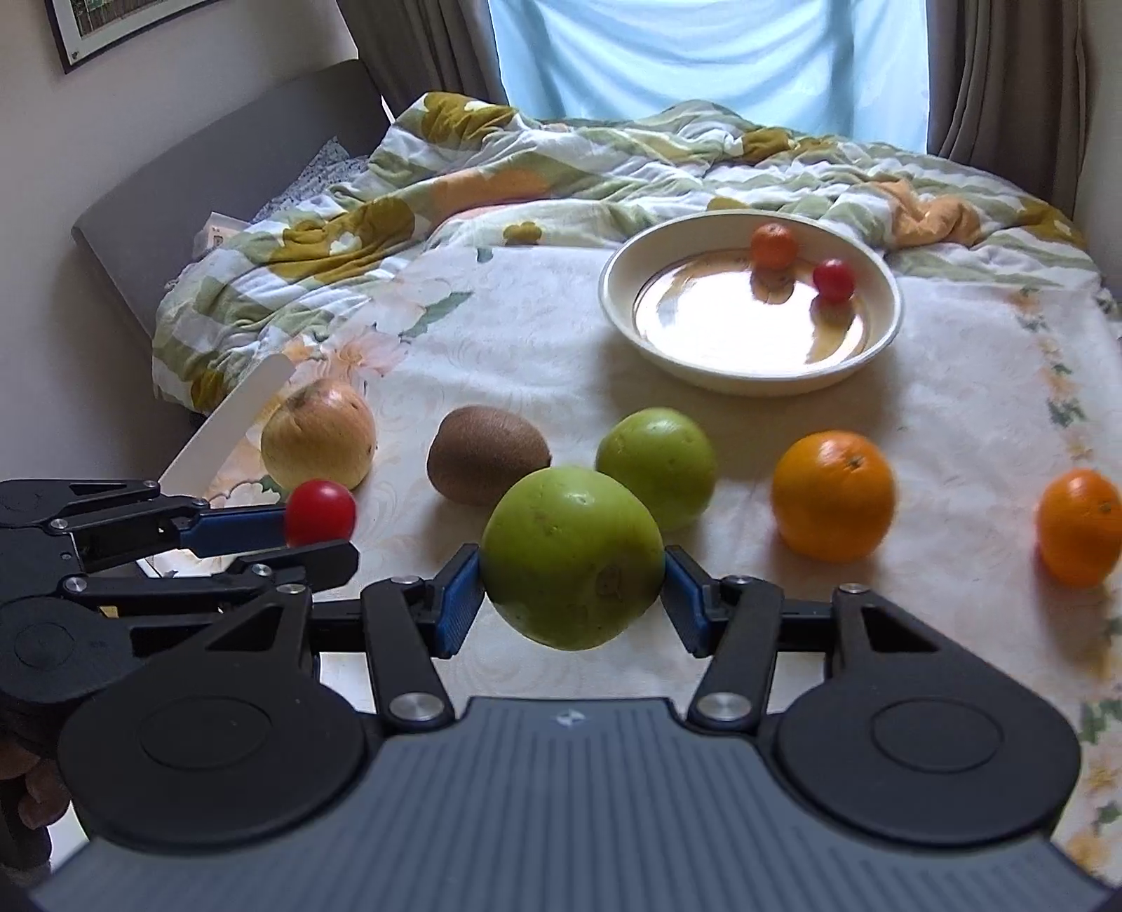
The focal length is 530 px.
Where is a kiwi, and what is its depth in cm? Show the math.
Position in the image: (487, 453)
Opposite edges: (435, 488), (525, 419)
Apparent size = √((525 - 435)² + (488 - 419)²) = 113 px
True size ≈ 5.6 cm
Distance = focal length × true size / apparent size = 530 × 5.6 / 113 = 26.3 cm
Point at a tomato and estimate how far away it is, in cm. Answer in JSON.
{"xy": [320, 513], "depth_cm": 16.8}
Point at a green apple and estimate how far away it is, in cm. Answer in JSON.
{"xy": [571, 558], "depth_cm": 11.3}
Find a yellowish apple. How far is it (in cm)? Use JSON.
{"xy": [319, 436], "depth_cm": 25.2}
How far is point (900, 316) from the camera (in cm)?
25.3
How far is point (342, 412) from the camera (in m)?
0.264
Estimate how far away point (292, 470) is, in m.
0.255
